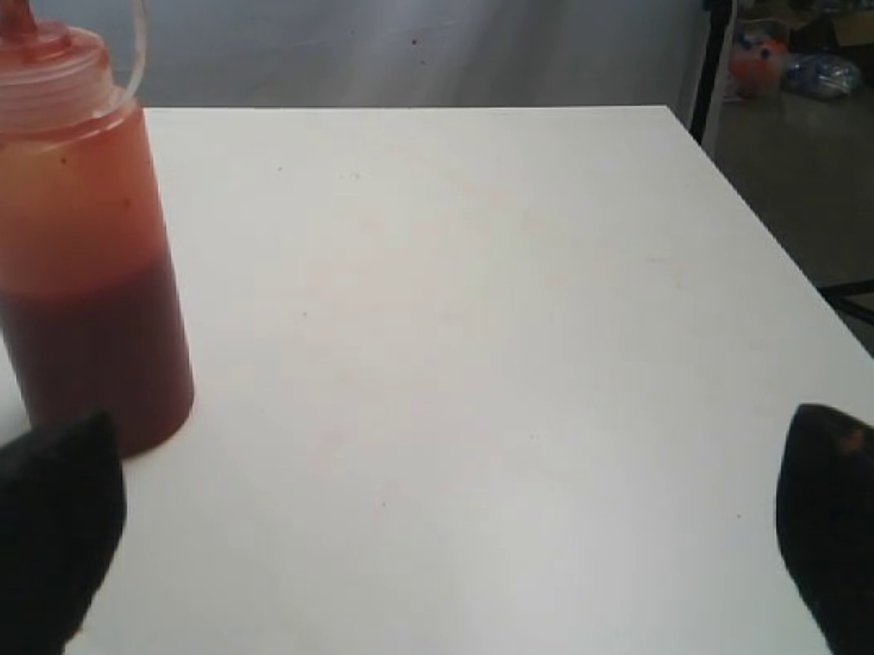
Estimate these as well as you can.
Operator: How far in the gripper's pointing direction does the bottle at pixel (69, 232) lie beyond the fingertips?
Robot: Something like 17.4 cm.
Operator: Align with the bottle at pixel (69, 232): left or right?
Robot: It's left for the bottle at pixel (69, 232).
